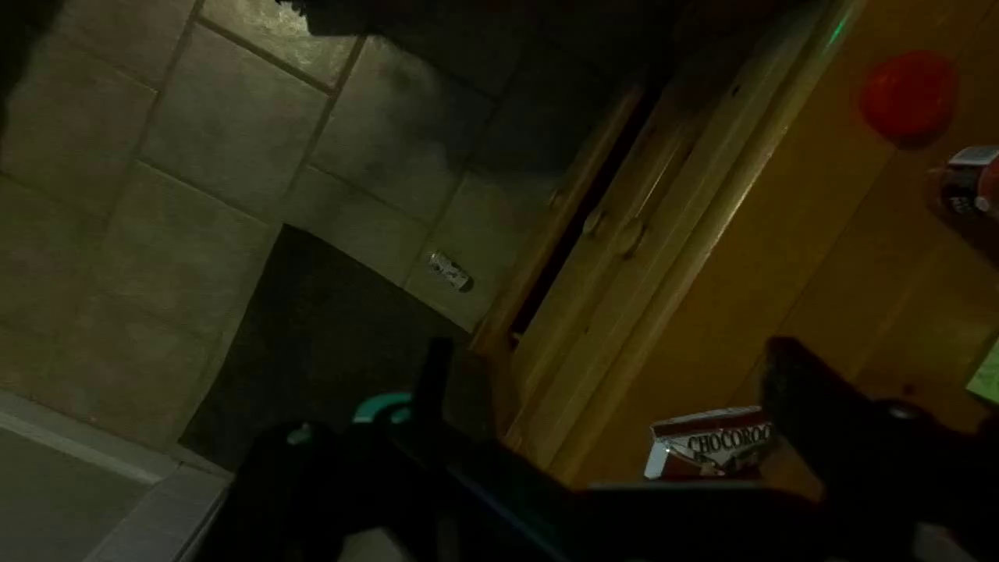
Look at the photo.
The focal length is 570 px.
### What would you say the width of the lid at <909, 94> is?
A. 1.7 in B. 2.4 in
B.

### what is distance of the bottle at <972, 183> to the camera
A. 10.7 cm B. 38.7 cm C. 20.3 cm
B.

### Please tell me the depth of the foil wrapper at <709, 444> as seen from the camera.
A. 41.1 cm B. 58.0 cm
A.

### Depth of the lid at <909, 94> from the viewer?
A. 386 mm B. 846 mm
A.

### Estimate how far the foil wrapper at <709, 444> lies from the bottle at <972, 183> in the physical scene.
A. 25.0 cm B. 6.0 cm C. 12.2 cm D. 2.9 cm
A.

